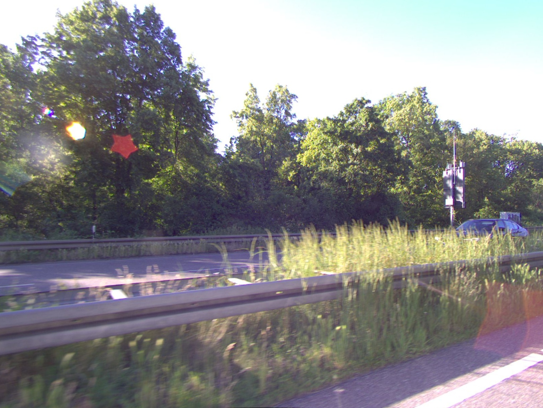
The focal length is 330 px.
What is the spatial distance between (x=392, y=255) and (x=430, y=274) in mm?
668

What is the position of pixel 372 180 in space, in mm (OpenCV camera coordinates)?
(7699, -1750, 25607)

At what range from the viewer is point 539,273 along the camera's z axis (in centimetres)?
681

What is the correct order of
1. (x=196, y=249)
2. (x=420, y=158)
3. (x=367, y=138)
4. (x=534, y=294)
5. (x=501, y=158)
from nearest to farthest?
(x=534, y=294) < (x=196, y=249) < (x=367, y=138) < (x=420, y=158) < (x=501, y=158)

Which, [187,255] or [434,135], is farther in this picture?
[434,135]

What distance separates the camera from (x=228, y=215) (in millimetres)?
20186

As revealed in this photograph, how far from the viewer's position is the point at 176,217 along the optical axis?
19.1 metres

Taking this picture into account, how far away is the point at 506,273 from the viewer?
20.7ft

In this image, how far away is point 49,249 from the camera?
1262 centimetres

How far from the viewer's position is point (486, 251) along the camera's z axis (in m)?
6.29

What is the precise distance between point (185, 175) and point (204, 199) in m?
4.22

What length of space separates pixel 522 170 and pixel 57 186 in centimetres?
6798

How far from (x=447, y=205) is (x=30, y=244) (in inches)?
1197

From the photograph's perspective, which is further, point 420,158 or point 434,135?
point 420,158

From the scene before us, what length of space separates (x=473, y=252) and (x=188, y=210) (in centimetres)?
1515

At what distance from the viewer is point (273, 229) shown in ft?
56.9

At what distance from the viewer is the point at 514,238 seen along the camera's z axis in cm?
686

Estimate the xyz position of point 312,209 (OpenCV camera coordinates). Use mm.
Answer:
(2523, 362, 20834)

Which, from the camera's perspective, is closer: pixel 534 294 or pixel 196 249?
pixel 534 294

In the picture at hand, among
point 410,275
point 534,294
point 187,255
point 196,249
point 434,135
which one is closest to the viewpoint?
point 410,275

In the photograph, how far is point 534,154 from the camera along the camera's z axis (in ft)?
191

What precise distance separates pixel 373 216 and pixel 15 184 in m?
26.9

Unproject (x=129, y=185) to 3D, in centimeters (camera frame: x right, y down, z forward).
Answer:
(-741, -91, 1736)
